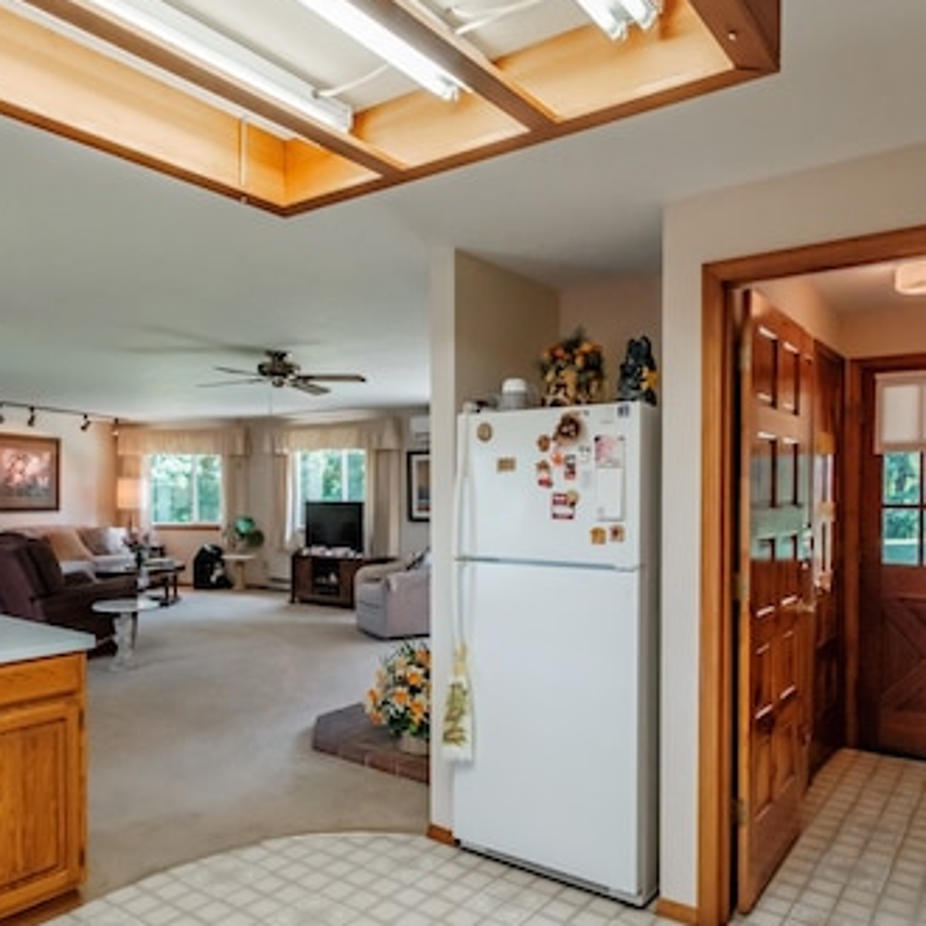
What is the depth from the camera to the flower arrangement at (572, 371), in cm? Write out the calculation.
Edge pixels: (580, 327), (579, 404)
Actual size across the view ≈ 28.7 cm
Apparent size = √((580 − 579)² + (404 − 327)²) = 77 px
Focal length ≈ 750 px
Depth = focal length × actual size / apparent size = 750 × 28.7 / 77 = 279.5 cm
